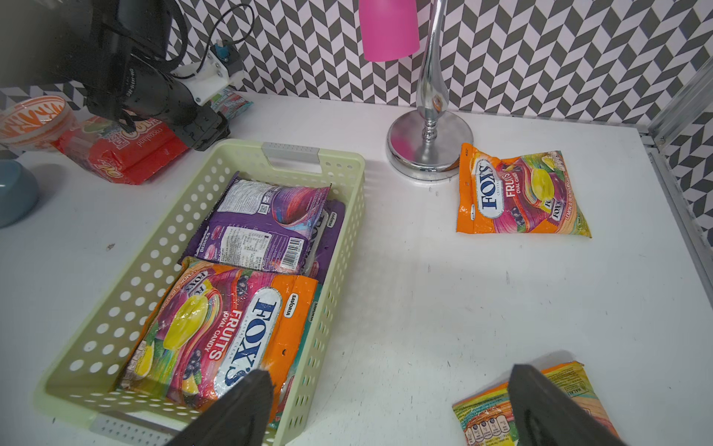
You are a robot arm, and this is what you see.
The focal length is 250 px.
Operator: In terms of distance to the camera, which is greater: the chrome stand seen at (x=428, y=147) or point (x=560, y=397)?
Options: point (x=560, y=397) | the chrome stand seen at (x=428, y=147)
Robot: the chrome stand seen at (x=428, y=147)
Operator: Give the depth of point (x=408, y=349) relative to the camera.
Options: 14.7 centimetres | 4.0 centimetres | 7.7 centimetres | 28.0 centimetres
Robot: 28.0 centimetres
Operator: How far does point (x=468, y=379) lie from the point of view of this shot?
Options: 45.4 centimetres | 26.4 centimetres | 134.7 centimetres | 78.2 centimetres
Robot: 26.4 centimetres
